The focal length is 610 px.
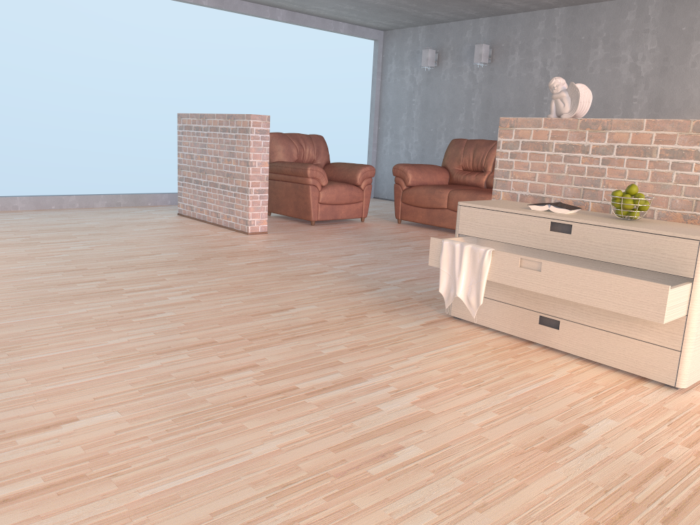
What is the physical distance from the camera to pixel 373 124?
30.1 ft

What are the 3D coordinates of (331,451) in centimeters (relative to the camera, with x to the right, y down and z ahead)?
(-5, 55, 177)

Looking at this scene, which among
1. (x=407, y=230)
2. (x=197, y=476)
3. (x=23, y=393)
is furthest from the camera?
(x=407, y=230)

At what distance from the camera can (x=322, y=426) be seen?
75.7 inches

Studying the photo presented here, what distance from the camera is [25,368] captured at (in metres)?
2.26

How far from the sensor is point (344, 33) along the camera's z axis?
8545 mm

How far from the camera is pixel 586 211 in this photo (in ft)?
9.61

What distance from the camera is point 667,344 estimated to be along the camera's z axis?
7.76ft

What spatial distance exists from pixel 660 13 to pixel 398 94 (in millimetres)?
3665

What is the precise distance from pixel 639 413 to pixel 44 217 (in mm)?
5519

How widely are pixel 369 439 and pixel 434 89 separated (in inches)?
283

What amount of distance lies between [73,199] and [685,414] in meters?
6.16

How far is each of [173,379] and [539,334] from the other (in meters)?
1.62

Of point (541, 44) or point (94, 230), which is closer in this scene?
point (94, 230)

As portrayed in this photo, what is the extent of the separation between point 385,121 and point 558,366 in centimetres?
704

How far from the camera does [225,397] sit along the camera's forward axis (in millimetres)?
2097

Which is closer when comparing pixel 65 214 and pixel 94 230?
pixel 94 230

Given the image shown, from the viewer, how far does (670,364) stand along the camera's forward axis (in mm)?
2362

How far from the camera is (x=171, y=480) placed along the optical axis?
1.59 m

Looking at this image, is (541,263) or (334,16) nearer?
(541,263)

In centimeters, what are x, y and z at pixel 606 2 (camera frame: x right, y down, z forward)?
(274, -278, 648)

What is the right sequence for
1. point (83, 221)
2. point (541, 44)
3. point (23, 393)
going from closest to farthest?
point (23, 393) < point (83, 221) < point (541, 44)

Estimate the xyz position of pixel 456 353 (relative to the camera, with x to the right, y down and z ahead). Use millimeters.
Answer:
(467, 398, 2664)
